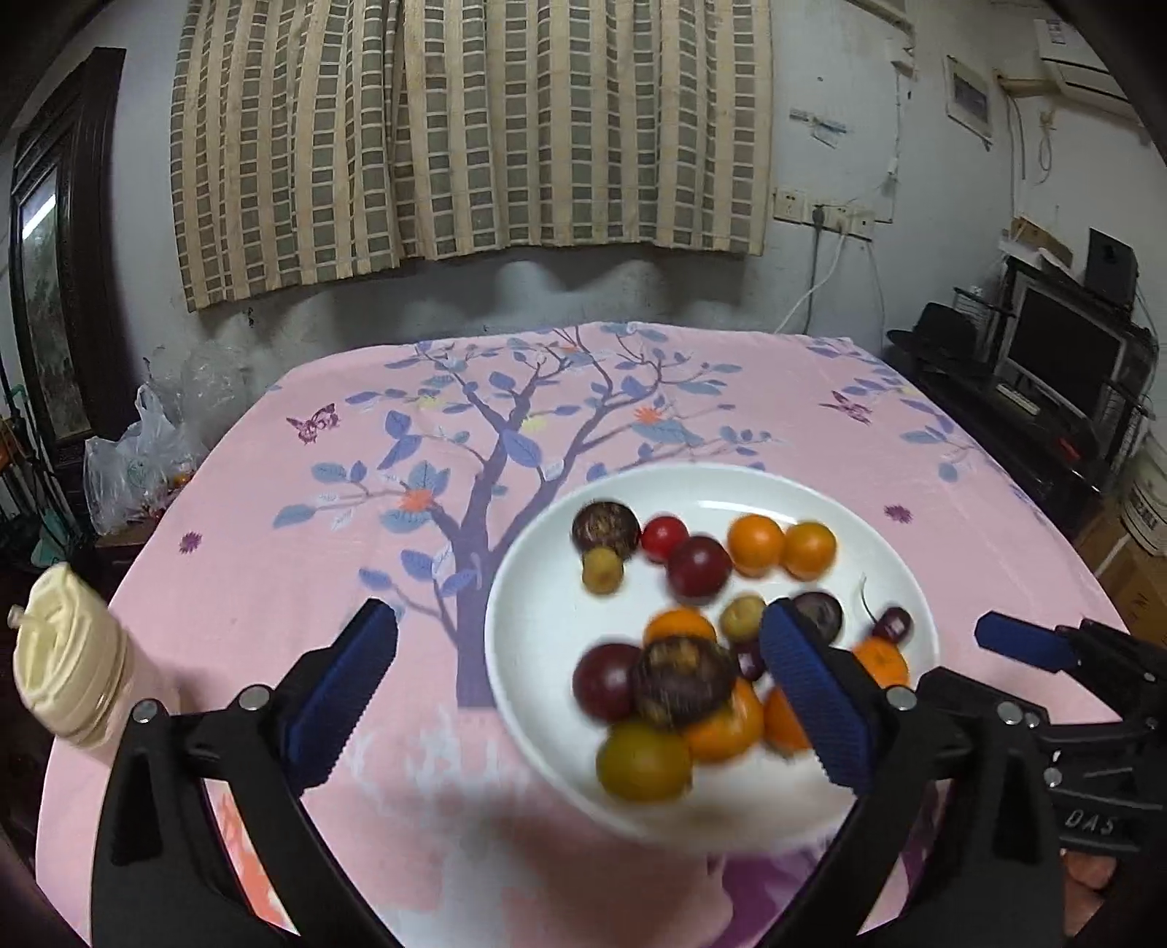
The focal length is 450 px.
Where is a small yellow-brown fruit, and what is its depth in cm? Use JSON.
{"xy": [602, 570], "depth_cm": 24.9}
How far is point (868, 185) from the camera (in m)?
0.829
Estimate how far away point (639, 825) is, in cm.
13.2
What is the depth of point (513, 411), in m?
0.430
